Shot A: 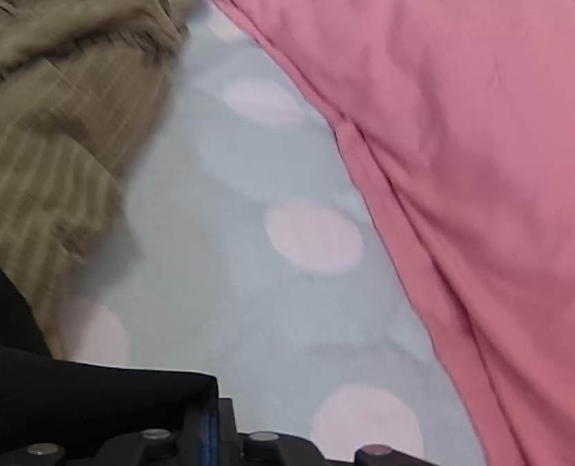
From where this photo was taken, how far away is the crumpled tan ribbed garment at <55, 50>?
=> 31.6 cm
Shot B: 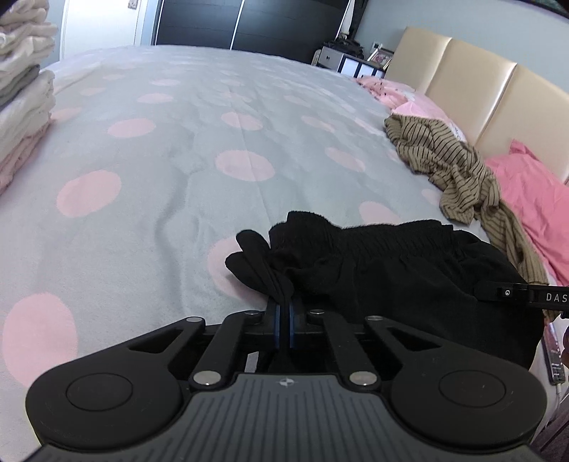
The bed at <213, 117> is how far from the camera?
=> 39.1 cm
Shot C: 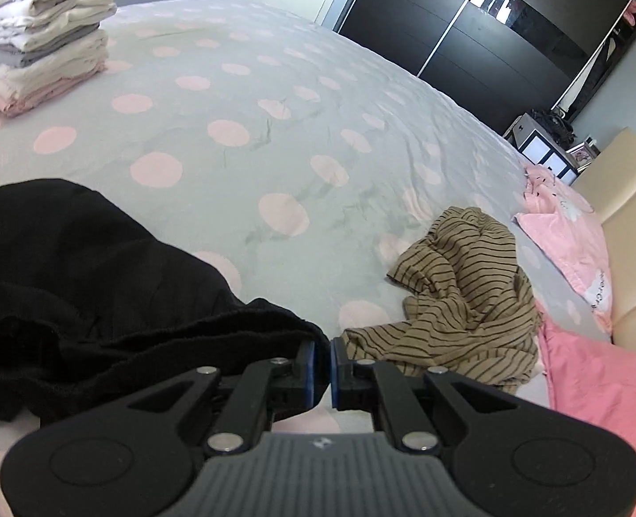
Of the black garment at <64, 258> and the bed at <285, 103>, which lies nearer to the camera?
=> The black garment
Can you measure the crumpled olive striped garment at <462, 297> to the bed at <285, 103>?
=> 50.7 cm
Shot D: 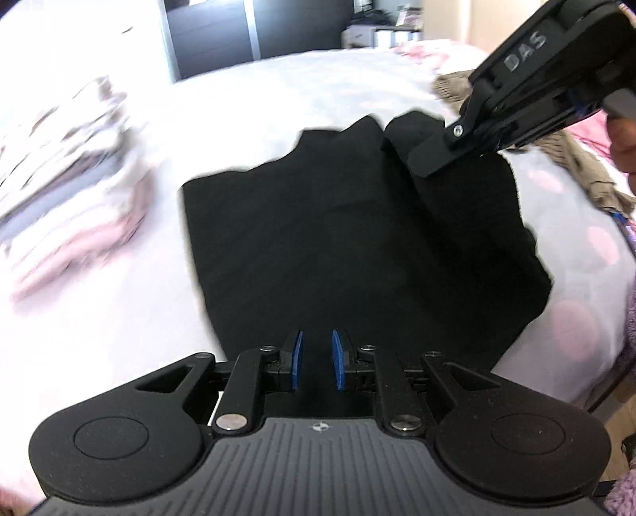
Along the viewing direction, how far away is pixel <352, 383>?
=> 9.6 cm
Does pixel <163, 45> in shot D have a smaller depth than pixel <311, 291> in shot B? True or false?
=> False
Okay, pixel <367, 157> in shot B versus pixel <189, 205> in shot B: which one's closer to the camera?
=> Pixel <189, 205> in shot B
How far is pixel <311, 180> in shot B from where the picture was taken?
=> 32.7 cm
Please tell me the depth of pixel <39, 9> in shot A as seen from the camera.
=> 34.1 cm
